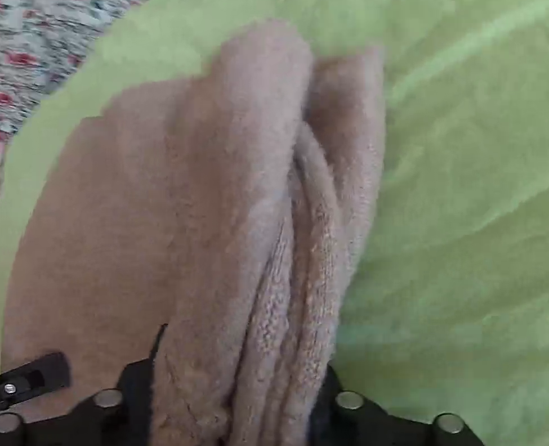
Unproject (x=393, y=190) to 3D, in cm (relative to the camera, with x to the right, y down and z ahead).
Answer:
(4.6, -1.3, 12.9)

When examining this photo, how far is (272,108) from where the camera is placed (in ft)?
0.354

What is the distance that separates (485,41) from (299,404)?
0.518ft

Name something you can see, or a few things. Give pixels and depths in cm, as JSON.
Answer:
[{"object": "green sheet", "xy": [510, 155], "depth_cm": 10.1}]

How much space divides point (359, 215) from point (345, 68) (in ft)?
0.229

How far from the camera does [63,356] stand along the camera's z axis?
150 mm

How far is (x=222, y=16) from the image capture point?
0.231 m

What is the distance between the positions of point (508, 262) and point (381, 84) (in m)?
0.087

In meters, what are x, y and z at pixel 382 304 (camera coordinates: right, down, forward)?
(0.038, 0.027, 0.114)

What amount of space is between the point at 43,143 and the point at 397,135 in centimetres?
45.1

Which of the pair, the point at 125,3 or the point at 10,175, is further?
the point at 10,175

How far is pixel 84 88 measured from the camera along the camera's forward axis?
13.38 inches

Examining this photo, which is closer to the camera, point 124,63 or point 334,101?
point 334,101

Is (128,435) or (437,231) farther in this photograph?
(437,231)

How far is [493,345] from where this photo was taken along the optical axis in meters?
0.083

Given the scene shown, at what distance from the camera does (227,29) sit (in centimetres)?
22.6

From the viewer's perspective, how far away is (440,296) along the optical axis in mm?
102

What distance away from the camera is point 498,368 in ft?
0.260
